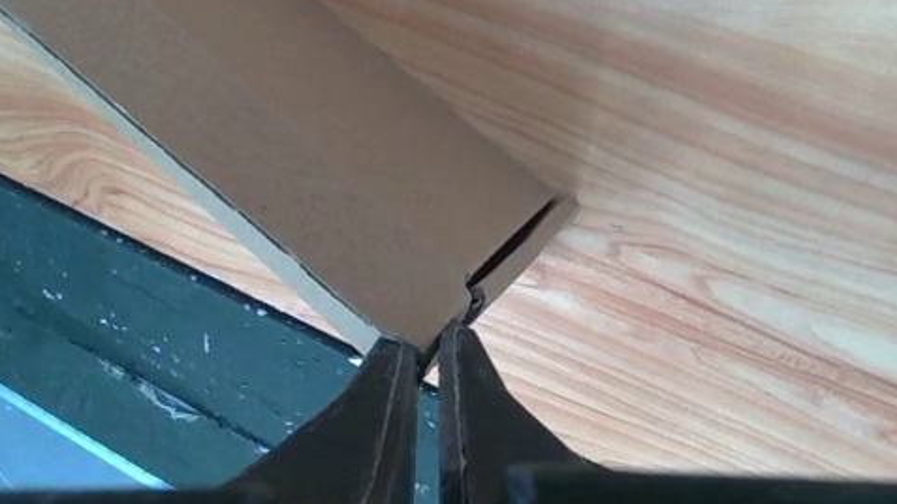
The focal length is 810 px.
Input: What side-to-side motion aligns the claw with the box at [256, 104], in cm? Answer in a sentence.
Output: The left-right offset of the box at [256, 104] with respect to the end effector is 2.8 centimeters to the left.
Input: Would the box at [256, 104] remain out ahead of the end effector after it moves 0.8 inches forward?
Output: yep
